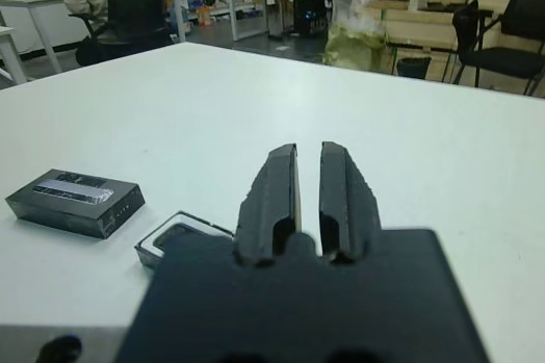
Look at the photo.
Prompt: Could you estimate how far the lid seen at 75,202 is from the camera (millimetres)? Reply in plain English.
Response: The camera sees the lid seen at 75,202 at a depth of 287 millimetres.

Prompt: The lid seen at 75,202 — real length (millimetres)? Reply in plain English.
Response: Physically, the lid seen at 75,202 is about 118 millimetres in length.

